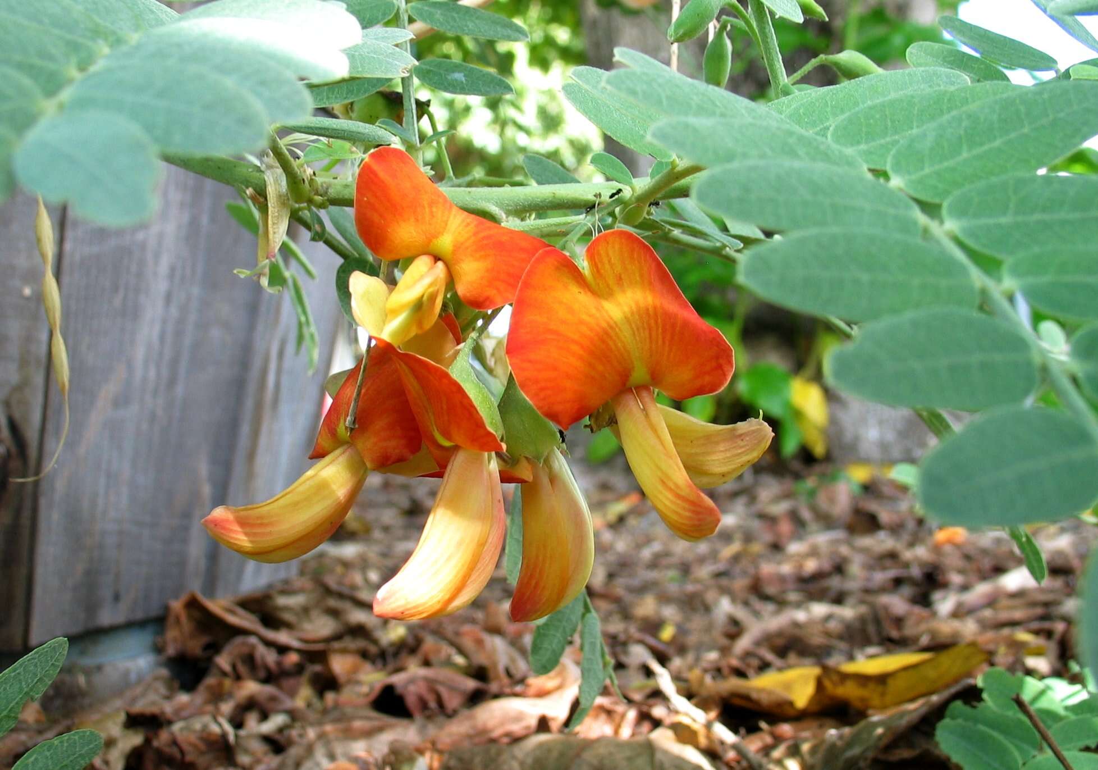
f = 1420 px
The distance of the small green leaflet located at (x=856, y=274) from the orange flower located at (x=623, y=366) is about 5.6 cm.
Looking through the camera, the small green leaflet located at (x=856, y=274) is about 15.9 cm away.
Between the flower cluster located at (x=511, y=428) and the curved yellow petal located at (x=552, y=542), the distance is 1.8 cm.
The camera depth at the flower cluster located at (x=511, y=428) is 21.4 cm.
For the orange flower located at (x=623, y=366) versus the surface at (x=804, y=195), closer to the camera is the surface at (x=804, y=195).
The surface at (x=426, y=256) appears at a camera distance of 21.1 cm.
